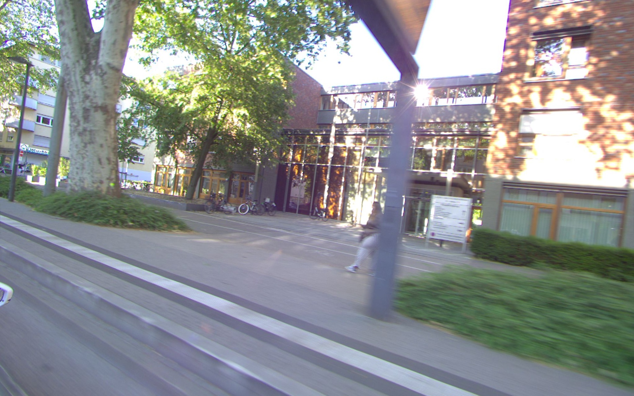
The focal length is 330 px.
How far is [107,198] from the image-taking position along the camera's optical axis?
908 centimetres

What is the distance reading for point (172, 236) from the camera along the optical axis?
27.8 feet

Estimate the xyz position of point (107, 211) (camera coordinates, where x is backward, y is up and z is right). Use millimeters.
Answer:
(-8446, -115, -5458)

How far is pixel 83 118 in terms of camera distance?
8616 mm

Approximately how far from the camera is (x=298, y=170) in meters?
34.4

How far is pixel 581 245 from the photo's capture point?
35.7 ft

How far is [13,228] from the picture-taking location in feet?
20.0

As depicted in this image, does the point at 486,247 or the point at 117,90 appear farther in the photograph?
the point at 486,247

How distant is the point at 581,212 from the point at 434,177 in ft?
23.1

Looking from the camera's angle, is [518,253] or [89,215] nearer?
[89,215]

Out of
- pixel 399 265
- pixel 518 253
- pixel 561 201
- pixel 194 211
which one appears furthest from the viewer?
pixel 194 211

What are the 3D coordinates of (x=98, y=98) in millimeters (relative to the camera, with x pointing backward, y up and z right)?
(-8549, 2743, -5777)

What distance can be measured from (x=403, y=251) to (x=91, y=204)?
8.40 m

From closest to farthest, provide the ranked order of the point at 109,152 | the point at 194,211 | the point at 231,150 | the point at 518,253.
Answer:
1. the point at 109,152
2. the point at 518,253
3. the point at 194,211
4. the point at 231,150

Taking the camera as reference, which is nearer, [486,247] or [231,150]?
[486,247]

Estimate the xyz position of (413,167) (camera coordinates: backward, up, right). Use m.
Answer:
(-3.67, 0.43, 1.07)

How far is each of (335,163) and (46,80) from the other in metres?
29.0

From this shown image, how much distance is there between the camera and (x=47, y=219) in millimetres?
7783

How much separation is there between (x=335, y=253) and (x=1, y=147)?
5678cm

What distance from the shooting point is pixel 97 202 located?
8.59 metres

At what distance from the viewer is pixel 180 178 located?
34.2 metres

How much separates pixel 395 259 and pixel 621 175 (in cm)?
1318

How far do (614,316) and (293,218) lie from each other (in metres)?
19.7
